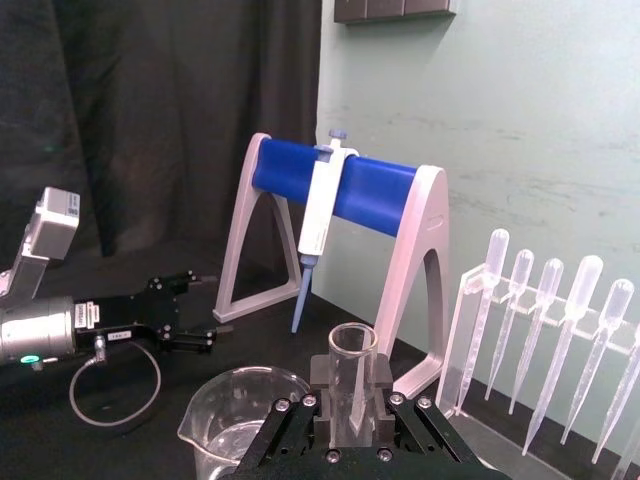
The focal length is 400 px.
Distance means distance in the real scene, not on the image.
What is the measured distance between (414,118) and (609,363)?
0.564 meters

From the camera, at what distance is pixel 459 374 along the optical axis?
0.404 metres

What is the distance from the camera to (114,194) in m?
0.775

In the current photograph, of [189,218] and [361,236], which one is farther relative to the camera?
[361,236]

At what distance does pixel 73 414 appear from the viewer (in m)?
0.418

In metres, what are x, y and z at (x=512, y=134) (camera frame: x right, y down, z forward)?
(0.336, -0.185, 0.680)

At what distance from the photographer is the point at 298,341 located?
57.0 centimetres

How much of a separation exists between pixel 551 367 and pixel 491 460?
128 mm

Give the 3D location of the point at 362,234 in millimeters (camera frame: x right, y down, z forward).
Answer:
(107, -15, 974)

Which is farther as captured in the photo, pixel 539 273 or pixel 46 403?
pixel 539 273

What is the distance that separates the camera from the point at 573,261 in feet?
2.160

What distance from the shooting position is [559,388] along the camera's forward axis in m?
0.728

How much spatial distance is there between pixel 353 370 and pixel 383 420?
20mm

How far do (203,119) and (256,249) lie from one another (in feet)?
1.130

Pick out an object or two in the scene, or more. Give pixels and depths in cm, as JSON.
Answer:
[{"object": "tube", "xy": [352, 384], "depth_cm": 13.8}]

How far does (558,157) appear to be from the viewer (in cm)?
63.7

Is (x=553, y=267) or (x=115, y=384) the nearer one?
(x=553, y=267)

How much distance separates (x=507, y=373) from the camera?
0.775 metres
